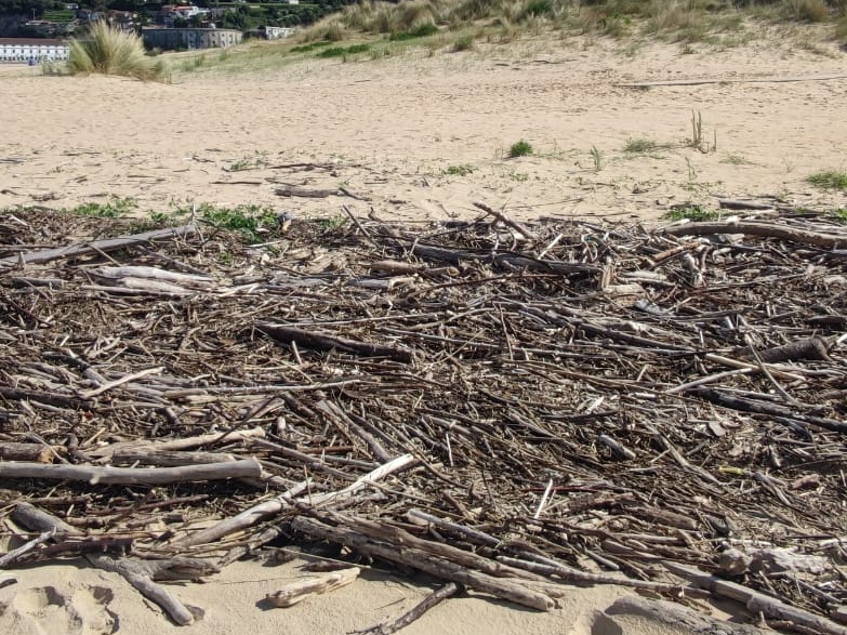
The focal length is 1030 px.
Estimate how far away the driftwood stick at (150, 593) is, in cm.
249.0
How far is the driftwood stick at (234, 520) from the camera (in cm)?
273.6
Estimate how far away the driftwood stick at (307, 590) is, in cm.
249.8
